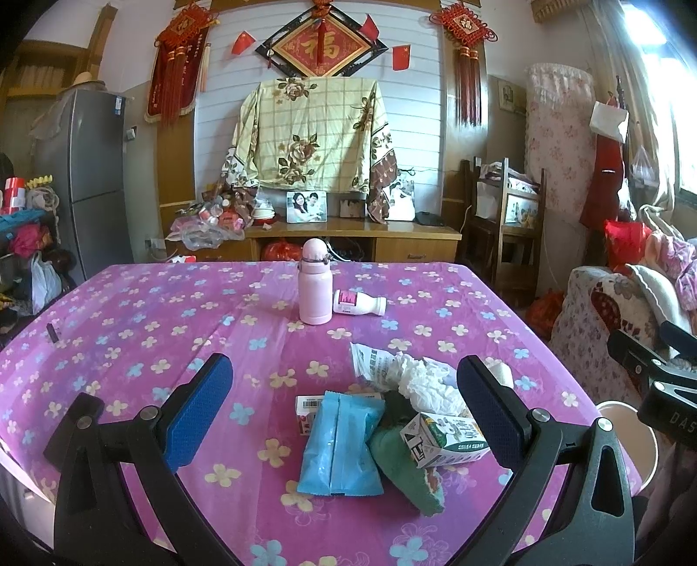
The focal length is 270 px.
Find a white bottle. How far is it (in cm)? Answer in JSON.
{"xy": [360, 303], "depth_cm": 53.3}
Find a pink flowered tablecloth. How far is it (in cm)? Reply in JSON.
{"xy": [153, 314], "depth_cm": 44.0}
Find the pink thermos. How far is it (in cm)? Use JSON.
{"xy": [315, 283], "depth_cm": 48.5}
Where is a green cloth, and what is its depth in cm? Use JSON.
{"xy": [405, 470], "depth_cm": 20.2}
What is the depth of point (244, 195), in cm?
144.7
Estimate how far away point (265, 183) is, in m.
1.543
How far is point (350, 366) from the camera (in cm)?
39.3
